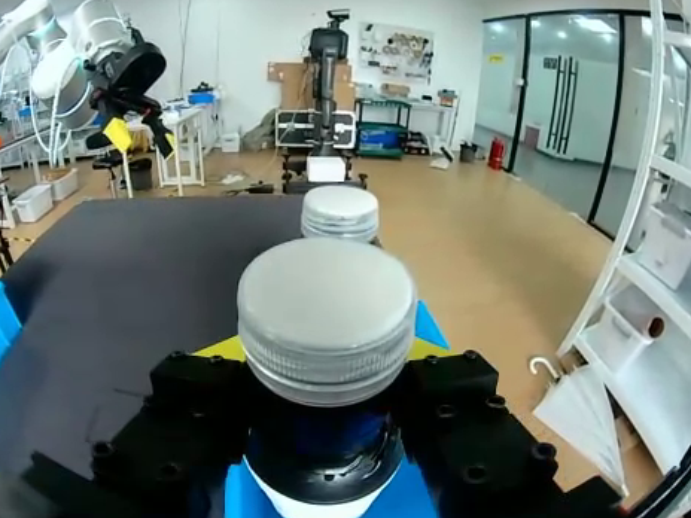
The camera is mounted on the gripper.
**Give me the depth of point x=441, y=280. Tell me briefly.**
Relative to the camera, point x=441, y=280 sits at a depth of 179.9 centimeters.

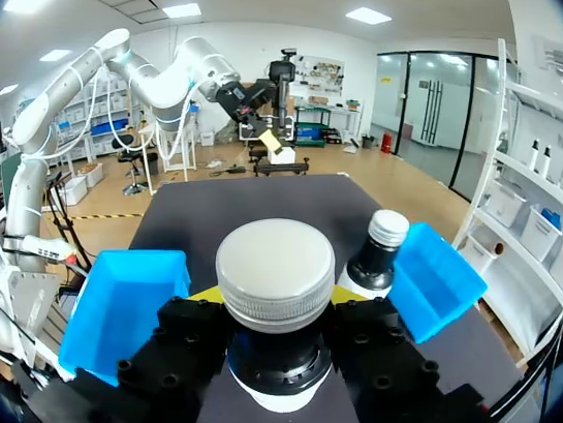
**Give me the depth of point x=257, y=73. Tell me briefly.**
Relative to the camera, point x=257, y=73 sits at a depth of 364.1 centimeters.

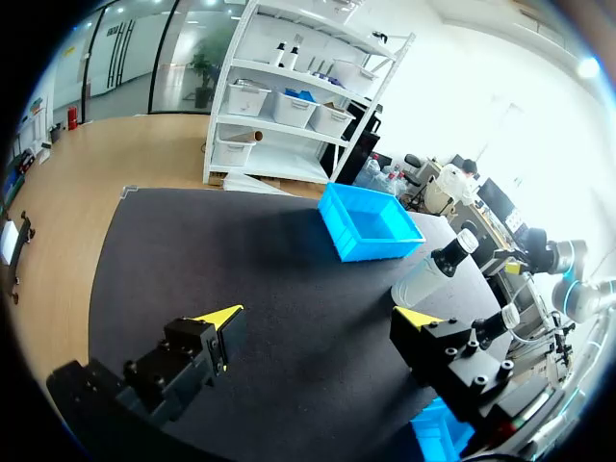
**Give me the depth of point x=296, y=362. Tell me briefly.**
Relative to the camera, point x=296, y=362 sits at a depth of 23.3 centimeters.

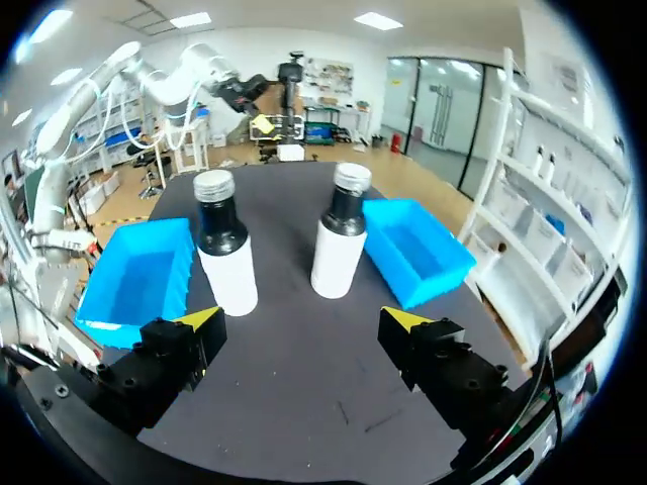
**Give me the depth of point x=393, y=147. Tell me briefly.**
Relative to the camera, point x=393, y=147 sits at a depth of 410.8 centimeters.

